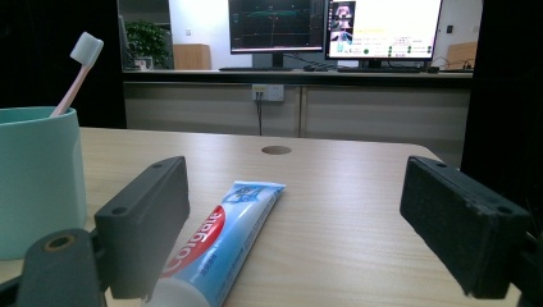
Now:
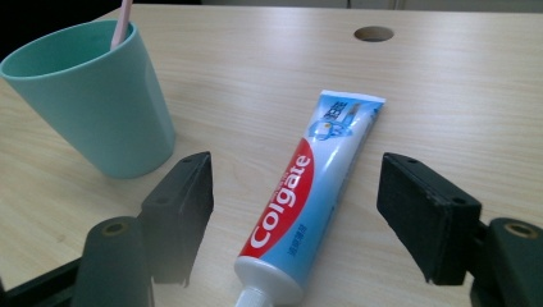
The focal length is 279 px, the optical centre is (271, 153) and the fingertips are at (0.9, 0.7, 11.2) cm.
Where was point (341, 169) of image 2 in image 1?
[249, 223]
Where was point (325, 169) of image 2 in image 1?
[236, 221]
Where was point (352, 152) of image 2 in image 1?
[259, 213]
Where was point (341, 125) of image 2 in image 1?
[249, 196]
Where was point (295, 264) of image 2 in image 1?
[204, 281]
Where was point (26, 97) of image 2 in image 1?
out of view
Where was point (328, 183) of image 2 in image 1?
[237, 230]
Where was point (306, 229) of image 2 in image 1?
[216, 257]
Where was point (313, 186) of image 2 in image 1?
[223, 230]
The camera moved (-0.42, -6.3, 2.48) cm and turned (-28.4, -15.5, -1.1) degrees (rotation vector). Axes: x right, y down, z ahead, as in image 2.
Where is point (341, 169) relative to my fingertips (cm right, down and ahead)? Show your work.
Same point in image 1: (249, 223)
Lens distortion: small
With the camera's turn undone = (249, 223) rotated by (28.4, 15.5, 1.1) degrees = (327, 81)
Shift in y = 81 - 169 = -88 px
Pixels from centre = 81 - 153 = -72 px
Depth = (focal length × move down - pixels from centre × move ahead) / shift = (279 × (-6.3) - (-72) × 2.48) / (-88) = (-1757.7 - (-178.56)) / (-88) = -1579.14 / (-88) = 17.9 cm
Right of the camera = (x - centre x) × depth / focal length = (341 - 271) × 17.9 / 279 = 4.5 cm
Down from the camera = (y - centre y) × depth / focal length = (169 - 153) × 17.9 / 279 = 1.0 cm
From the fingertips = (right, down, depth) - fingertips = (4.5, 1.0, 17.9) - (0.9, 0.7, 11.2) = (3.6, 0.3, 6.7) cm
Between the fingers? no
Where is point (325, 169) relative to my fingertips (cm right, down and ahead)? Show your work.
Same point in image 1: (236, 221)
Lens distortion: small
With the camera's turn undone = (236, 221) rotated by (28.4, 15.5, 1.1) degrees = (314, 79)
Shift in y = 79 - 169 = -90 px
Pixels from centre = 79 - 153 = -74 px
Depth = (focal length × move down - pixels from centre × move ahead) / shift = (279 × (-6.3) - (-74) × 2.48) / (-90) = (-1757.7 - (-183.52)) / (-90) = -1574.18 / (-90) = 17.5 cm
Right of the camera = (x - centre x) × depth / focal length = (325 - 271) × 17.5 / 279 = 3.4 cm
Down from the camera = (y - centre y) × depth / focal length = (169 - 153) × 17.5 / 279 = 1.0 cm
From the fingertips = (right, down, depth) - fingertips = (3.4, 1.0, 17.5) - (0.9, 0.7, 11.2) = (2.5, 0.3, 6.3) cm
Between the fingers? no
